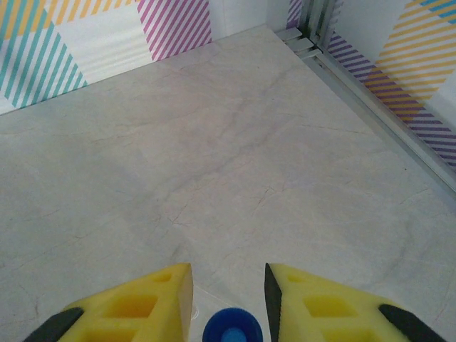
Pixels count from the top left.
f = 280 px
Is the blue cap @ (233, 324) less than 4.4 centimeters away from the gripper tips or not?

yes

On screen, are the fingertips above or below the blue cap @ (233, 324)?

above

